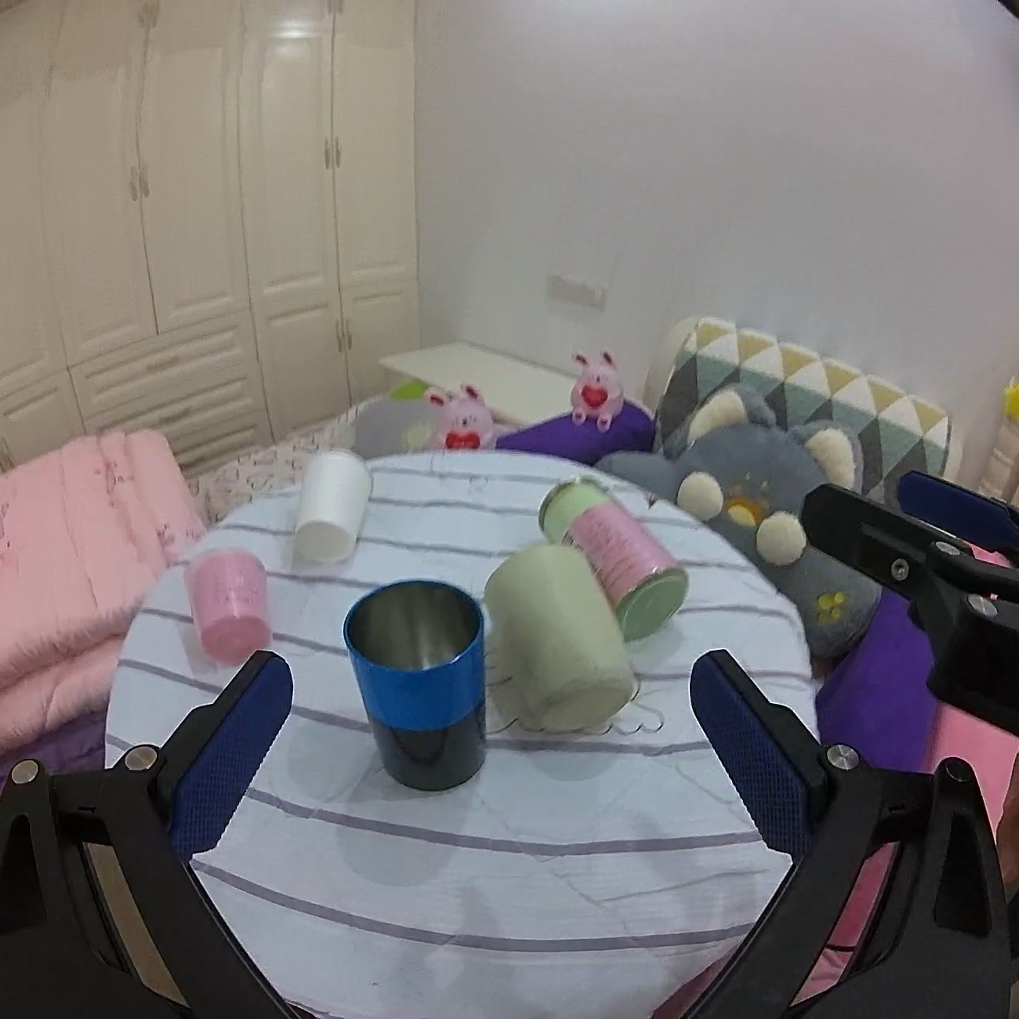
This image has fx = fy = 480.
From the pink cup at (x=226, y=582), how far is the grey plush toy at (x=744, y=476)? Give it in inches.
32.9

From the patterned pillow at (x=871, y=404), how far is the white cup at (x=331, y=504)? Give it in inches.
38.9

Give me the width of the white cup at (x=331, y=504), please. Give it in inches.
2.3

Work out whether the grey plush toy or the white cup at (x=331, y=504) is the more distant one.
grey plush toy

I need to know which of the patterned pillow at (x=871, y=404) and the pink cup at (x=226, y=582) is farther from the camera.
patterned pillow

